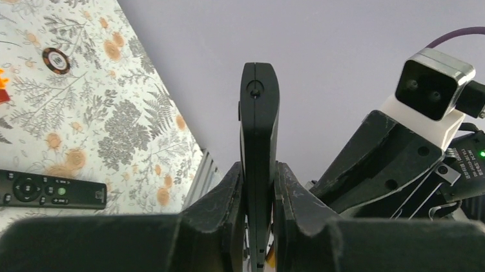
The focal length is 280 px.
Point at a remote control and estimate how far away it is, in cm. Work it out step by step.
Pixel: (20, 189)
Edges: (48, 207), (49, 176)
Apparent size = √((49 − 48)² + (207 − 176)²) = 31 px
True size ≈ 3.7 cm
Depth = focal length × true size / apparent size = 280 × 3.7 / 31 = 33.4 cm
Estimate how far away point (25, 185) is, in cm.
31.2
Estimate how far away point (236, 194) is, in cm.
9.6
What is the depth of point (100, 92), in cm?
47.6
